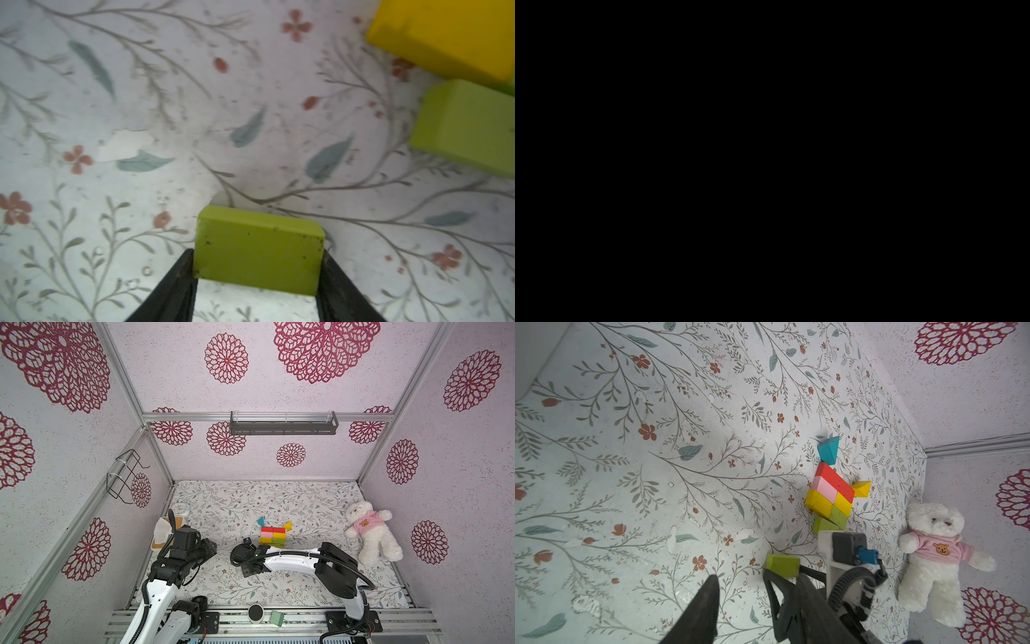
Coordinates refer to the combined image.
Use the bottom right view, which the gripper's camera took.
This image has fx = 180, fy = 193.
1. To get my fingers lined up with the pink block at <829, 497>, which way and how far do I move sideways (cm)? Roughly is fine.
14 cm right
2. How far does the loose lime-green block at <782, 565> sit from the gripper fingertips (cm)? Roughly is fine.
21 cm
3. How much reach is still needed along the approach axis to get level with the pink block at <829, 497> (cm)? Roughly is fine.
25 cm
